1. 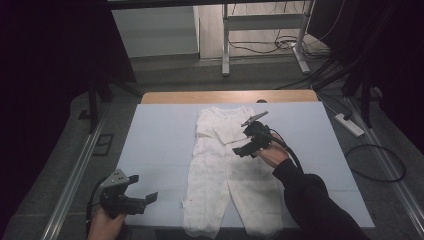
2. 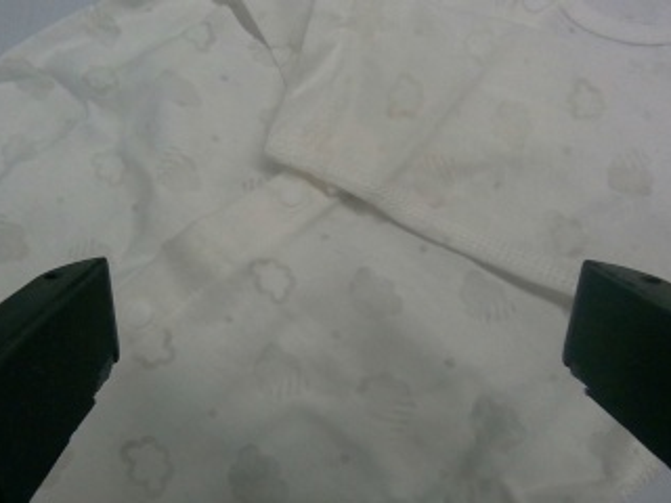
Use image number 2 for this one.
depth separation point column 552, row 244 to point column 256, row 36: 2.9 centimeters.
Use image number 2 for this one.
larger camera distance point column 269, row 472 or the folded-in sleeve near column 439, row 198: The folded-in sleeve near column 439, row 198.
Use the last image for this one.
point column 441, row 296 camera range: 15.4 centimeters.
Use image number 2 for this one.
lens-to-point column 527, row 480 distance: 13.6 centimeters.
